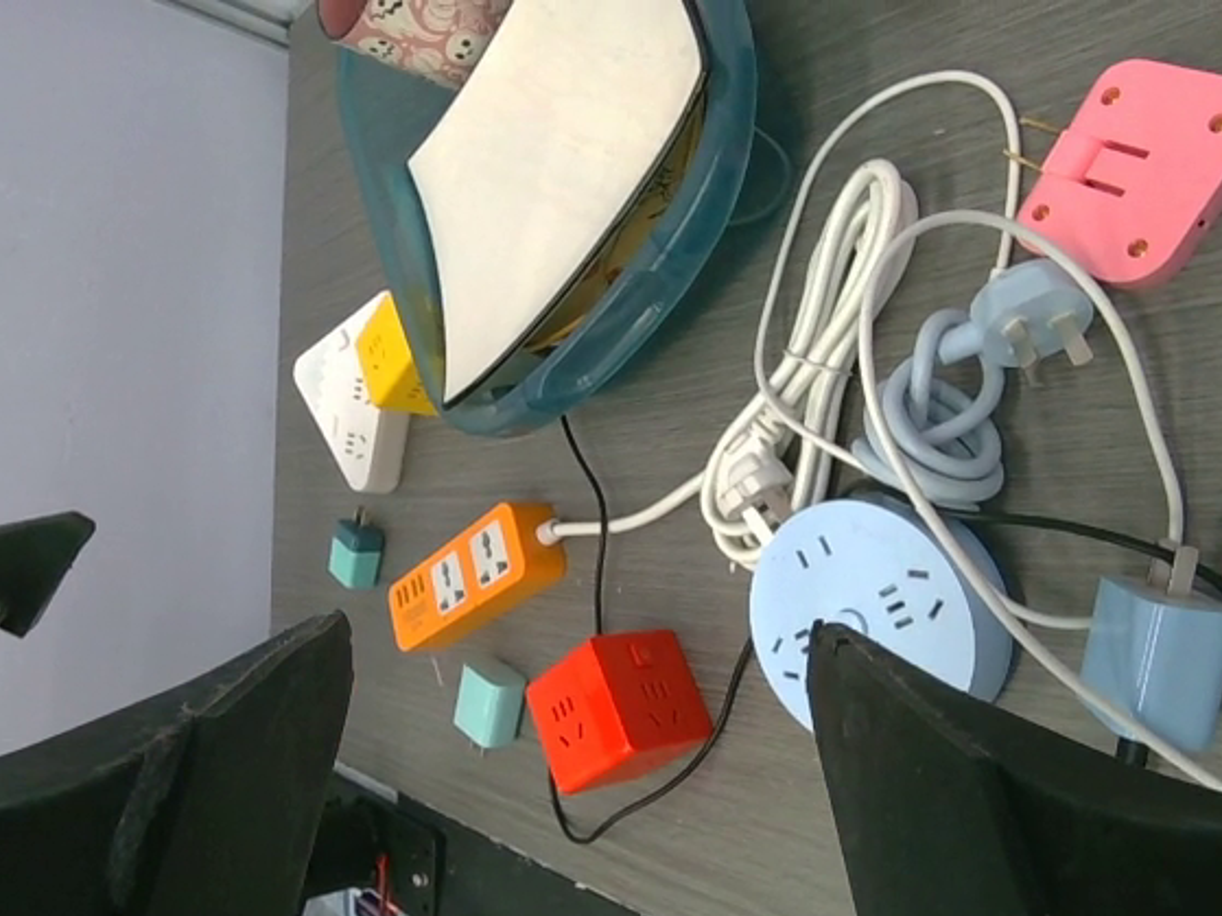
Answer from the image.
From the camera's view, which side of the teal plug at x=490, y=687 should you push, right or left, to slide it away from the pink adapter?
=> Right.
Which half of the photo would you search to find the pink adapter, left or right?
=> Right.
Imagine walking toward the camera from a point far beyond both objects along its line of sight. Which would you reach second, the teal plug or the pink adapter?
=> The pink adapter.
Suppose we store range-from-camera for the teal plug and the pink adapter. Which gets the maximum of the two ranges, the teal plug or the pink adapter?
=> The teal plug.
